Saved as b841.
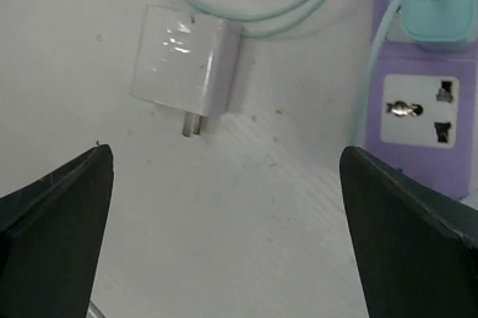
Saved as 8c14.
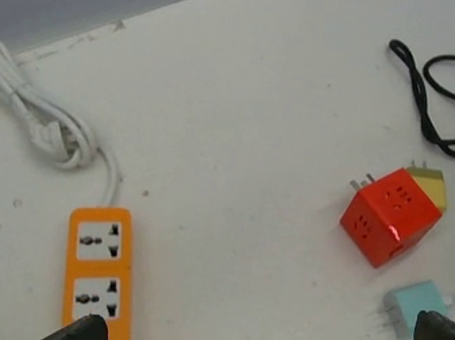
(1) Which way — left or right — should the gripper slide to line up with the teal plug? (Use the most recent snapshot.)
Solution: right
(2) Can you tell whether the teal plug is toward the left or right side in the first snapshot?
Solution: right
